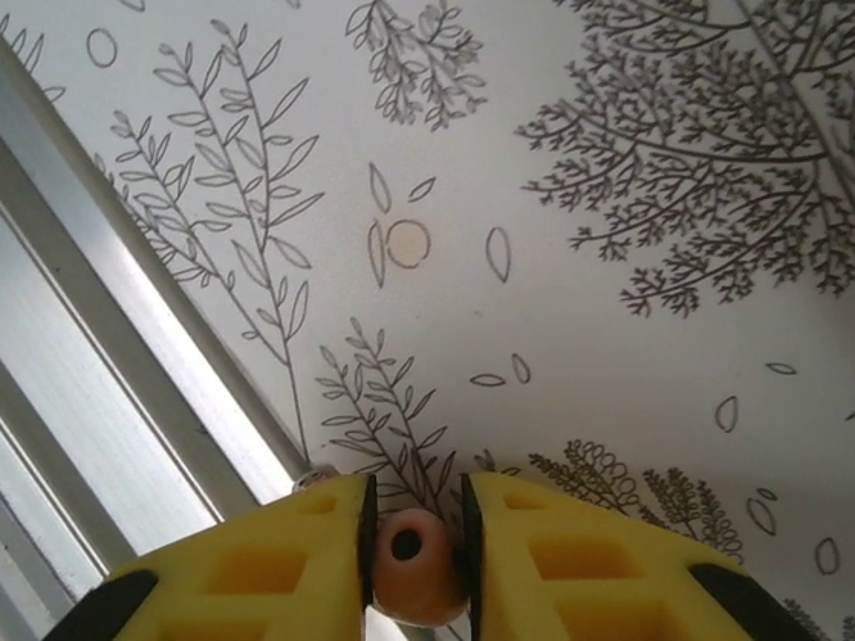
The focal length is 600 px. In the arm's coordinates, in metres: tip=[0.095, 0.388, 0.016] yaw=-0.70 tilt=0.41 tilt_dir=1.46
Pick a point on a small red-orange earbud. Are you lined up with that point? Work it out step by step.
Small red-orange earbud: at (415, 574)
Where the gripper would land: (420, 501)
Error right in the picture ≈ 0.002 m
Error up in the picture ≈ -0.007 m
Picture right, in the arm's axes = (cos(yaw), sin(yaw)) = (cos(-0.70), sin(-0.70)) = (0.765, -0.644)
Picture up, in the arm's axes = (-sin(yaw), cos(yaw)) = (0.644, 0.765)
Move = error right * picture right + error up * picture up = 0.002 * (0.765, -0.644) + (-0.007) * (0.644, 0.765) = (-0.003, -0.007) m
New position = tip + move = (0.095, 0.388) + (-0.003, -0.007) = (0.092, 0.381) m
Distance to move = sqrt((-0.003)^2 + (-0.007)^2) = 0.008 m
Lined up (within 0.02 m)? 0.008 < 0.02, so yes
